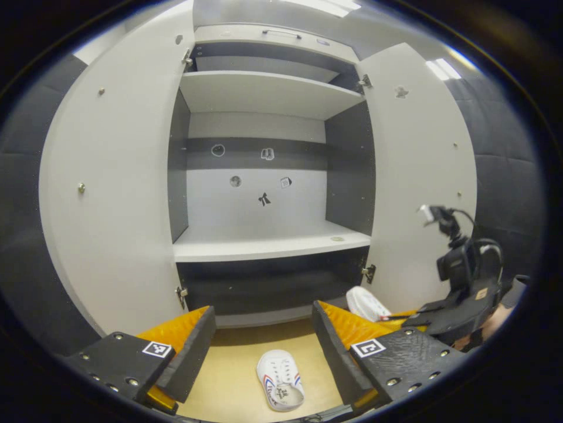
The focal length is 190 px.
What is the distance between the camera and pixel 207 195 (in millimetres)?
562

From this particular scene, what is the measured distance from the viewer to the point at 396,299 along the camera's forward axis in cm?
34.4

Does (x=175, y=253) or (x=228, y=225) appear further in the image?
(x=228, y=225)

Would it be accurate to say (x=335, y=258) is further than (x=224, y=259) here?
Yes

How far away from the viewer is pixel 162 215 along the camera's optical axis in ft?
0.886

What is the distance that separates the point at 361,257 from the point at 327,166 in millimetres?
384

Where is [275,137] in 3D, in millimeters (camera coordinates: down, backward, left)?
(-292, -603, 15)

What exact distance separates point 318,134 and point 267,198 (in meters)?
0.343

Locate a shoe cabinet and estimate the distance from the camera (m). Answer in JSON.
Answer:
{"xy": [264, 247], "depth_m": 0.392}

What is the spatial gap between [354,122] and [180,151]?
20.87 inches

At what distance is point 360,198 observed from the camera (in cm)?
50.7

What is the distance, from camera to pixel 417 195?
322 millimetres

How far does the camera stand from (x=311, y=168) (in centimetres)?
66.6

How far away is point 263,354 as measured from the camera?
0.346 metres

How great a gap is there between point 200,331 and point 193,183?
0.535 metres

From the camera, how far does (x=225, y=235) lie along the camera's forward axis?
1.574 ft

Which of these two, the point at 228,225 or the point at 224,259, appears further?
the point at 228,225

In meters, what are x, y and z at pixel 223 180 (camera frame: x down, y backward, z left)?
(-0.113, -0.571, 0.183)
